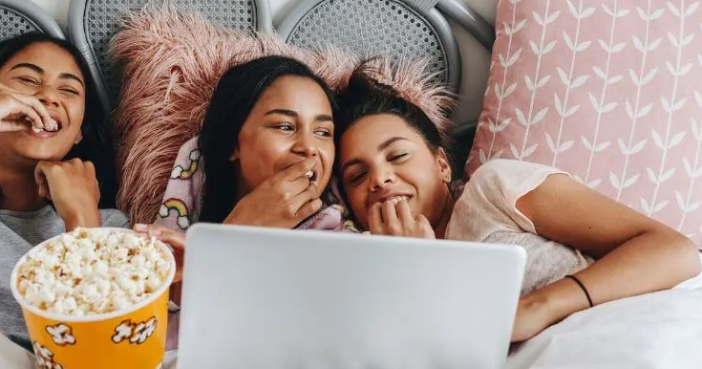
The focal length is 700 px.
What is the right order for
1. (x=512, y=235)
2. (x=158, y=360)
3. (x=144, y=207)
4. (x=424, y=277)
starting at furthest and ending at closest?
1. (x=144, y=207)
2. (x=512, y=235)
3. (x=158, y=360)
4. (x=424, y=277)

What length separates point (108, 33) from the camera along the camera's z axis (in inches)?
60.7

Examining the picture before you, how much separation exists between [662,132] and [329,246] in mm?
960

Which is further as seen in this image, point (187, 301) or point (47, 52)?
point (47, 52)

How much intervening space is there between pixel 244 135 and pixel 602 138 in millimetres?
721

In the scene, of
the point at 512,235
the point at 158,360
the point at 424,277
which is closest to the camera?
the point at 424,277

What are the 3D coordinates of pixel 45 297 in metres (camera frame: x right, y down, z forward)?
(-0.38, 0.14, 0.85)

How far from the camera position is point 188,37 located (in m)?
1.47

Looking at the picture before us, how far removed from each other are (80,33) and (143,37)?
167mm

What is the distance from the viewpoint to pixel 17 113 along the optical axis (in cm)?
132

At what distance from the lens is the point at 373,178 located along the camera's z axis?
4.29 ft

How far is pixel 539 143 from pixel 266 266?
2.84ft

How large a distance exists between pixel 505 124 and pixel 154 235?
782 millimetres

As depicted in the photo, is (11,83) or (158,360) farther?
(11,83)

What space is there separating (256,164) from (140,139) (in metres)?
0.28

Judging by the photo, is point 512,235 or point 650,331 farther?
point 512,235

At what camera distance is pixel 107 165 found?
1.50 m

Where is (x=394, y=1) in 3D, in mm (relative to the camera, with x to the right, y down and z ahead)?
(99, -416, 1578)

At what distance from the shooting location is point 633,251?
115 centimetres

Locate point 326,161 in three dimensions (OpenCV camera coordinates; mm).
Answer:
(-48, -45, 1332)

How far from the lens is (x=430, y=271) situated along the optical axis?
0.76m

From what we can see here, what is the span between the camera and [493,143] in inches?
59.1

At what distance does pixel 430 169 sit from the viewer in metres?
1.35
